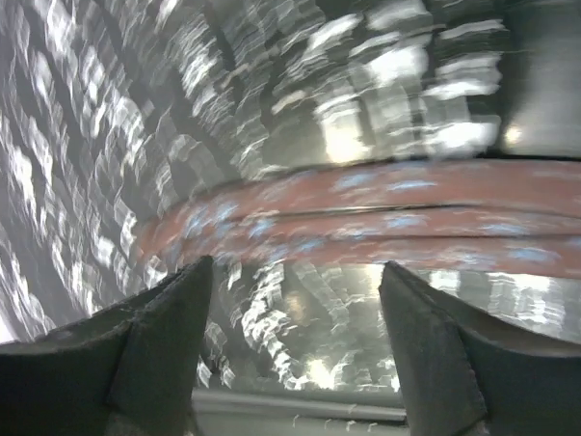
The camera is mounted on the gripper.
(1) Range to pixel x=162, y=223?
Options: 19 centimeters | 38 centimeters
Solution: 38 centimeters
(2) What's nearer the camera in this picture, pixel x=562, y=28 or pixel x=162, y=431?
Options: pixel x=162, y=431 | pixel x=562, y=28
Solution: pixel x=162, y=431
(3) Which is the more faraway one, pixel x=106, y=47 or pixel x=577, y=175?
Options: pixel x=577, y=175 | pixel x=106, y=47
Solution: pixel x=106, y=47
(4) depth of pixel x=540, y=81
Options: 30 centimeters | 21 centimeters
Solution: 21 centimeters
